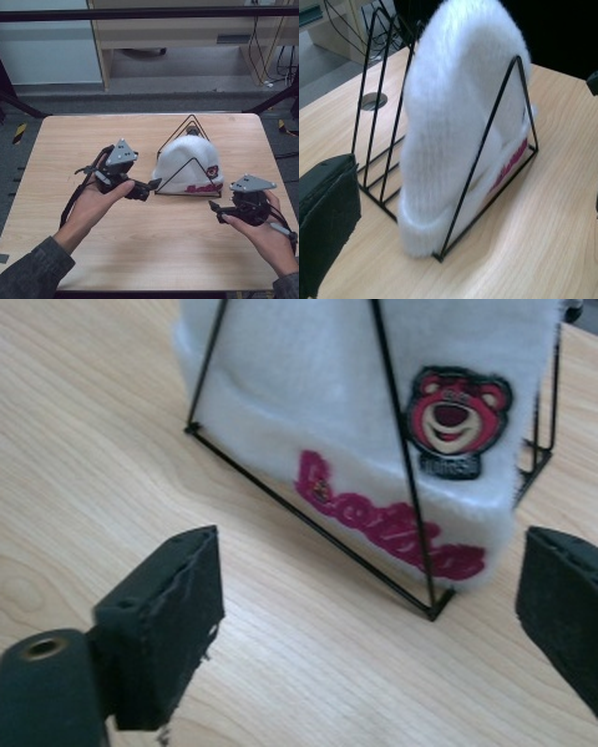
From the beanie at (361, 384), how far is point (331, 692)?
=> 5.3 in
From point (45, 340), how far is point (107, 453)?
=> 5.2 in
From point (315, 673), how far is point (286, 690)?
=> 0.6 in
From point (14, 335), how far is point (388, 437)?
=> 12.3 in
